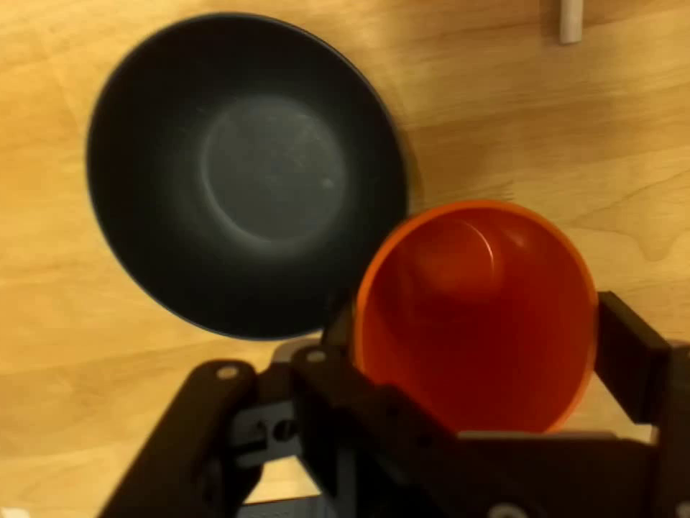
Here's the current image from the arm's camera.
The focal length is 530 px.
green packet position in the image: Not in this picture.
camera range to the spot at pixel (610, 340): 14.1 centimeters.
black bowl in view: Yes.
depth order the spot at pixel (189, 397) vs the spot at pixel (503, 395) - farther: The spot at pixel (503, 395).
